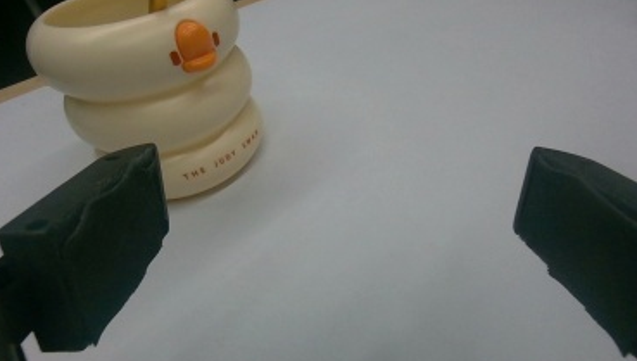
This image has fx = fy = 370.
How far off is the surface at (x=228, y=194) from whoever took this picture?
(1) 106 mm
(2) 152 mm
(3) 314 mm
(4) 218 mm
4
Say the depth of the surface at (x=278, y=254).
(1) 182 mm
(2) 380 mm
1
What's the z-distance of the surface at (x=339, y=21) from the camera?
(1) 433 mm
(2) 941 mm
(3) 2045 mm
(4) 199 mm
1
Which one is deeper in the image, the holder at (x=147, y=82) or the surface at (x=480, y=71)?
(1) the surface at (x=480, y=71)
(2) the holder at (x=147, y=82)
1
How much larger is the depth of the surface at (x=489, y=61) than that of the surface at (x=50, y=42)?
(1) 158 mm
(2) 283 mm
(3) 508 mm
1
